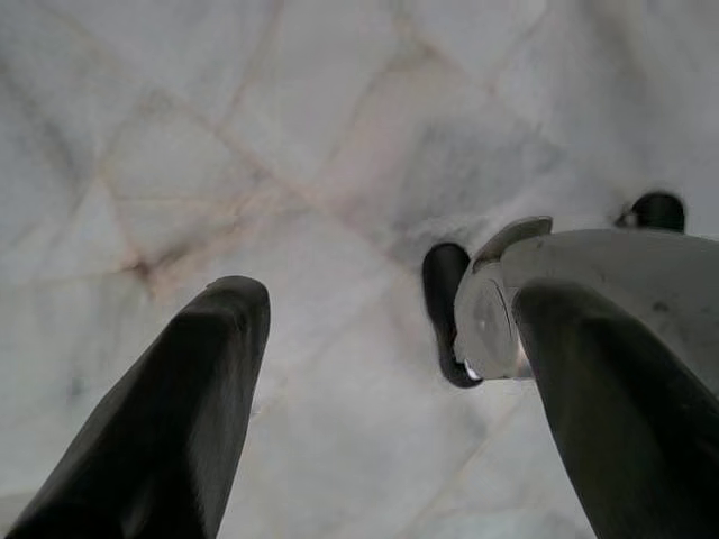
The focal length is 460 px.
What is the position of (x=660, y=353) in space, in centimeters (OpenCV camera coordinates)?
(4.7, 1.3, 7.2)

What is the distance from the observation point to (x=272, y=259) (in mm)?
618

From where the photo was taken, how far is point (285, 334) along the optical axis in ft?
2.079

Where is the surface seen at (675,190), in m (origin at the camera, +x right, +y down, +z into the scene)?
(0.400, -0.101, 0.589)

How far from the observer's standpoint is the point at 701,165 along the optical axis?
58.3cm

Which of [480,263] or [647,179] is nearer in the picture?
[480,263]

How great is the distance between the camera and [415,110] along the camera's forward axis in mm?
584

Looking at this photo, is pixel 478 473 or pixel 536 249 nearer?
pixel 536 249

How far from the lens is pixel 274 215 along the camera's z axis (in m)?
0.609

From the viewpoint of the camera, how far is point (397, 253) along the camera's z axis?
2.004ft

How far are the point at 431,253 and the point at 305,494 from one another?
0.397 m

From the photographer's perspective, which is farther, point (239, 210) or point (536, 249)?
point (239, 210)

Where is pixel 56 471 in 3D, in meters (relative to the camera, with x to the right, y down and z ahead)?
(-0.036, 0.024, 0.054)

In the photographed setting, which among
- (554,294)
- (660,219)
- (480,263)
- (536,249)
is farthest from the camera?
(660,219)

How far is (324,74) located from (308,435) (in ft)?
1.602

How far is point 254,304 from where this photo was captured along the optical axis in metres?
0.091

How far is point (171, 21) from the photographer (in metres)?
0.579

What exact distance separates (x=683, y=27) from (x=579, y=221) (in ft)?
0.858

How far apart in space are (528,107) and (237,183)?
1.265 ft

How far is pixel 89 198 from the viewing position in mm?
618

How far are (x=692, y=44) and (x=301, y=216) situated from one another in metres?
0.529

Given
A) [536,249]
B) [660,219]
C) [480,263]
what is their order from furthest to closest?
[660,219] → [480,263] → [536,249]

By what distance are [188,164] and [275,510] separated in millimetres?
511
